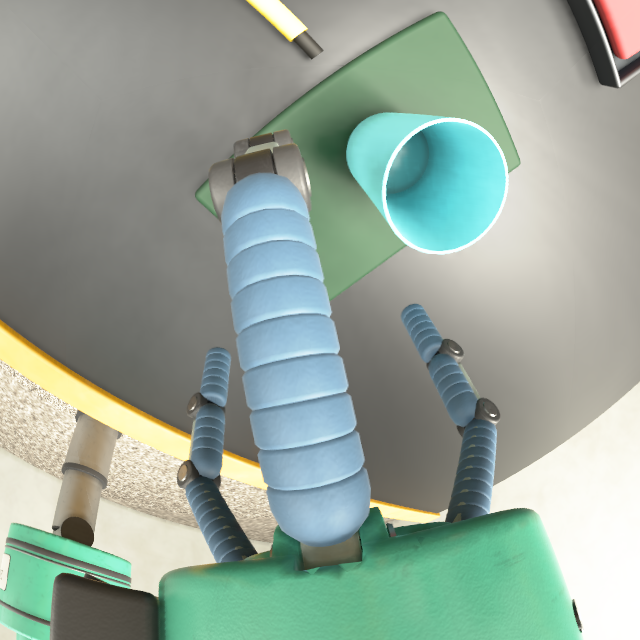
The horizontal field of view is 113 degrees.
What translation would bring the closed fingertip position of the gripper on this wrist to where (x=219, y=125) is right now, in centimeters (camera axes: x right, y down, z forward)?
(-5.7, -10.9, 0.5)

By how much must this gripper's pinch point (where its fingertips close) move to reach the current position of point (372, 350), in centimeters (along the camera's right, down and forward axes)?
(6.3, 5.0, 15.5)

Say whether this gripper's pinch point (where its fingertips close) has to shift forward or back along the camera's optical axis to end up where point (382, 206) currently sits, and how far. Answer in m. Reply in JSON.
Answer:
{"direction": "back", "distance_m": 0.042}

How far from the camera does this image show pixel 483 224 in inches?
5.75

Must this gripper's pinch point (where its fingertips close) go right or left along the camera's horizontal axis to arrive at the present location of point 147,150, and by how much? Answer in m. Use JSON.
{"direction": "left", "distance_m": 0.109}

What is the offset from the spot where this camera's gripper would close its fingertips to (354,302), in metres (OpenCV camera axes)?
(0.040, 0.003, 0.113)

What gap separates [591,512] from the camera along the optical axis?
2206 millimetres

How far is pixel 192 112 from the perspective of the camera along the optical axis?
0.559 feet

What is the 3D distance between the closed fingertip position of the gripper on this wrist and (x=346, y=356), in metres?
0.168

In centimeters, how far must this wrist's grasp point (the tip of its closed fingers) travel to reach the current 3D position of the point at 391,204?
7.9

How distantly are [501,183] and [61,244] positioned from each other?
1.024 feet

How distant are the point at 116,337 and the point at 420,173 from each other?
30.0 centimetres

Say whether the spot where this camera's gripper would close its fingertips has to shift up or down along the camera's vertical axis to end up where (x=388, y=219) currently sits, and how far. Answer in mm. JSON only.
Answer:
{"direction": "up", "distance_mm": 25}

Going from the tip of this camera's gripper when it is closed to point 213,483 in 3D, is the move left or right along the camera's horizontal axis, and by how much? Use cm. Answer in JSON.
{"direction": "left", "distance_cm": 4.0}

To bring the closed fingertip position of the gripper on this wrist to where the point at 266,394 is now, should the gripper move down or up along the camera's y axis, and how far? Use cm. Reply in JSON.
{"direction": "down", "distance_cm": 2.8}

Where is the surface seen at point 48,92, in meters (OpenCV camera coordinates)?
(-0.192, -0.161, 0.130)

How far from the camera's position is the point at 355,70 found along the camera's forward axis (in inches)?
6.31

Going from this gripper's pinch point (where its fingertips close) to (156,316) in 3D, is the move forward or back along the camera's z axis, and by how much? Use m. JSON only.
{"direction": "forward", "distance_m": 0.090}

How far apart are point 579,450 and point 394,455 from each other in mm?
3870

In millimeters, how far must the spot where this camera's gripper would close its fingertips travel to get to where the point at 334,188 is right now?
83
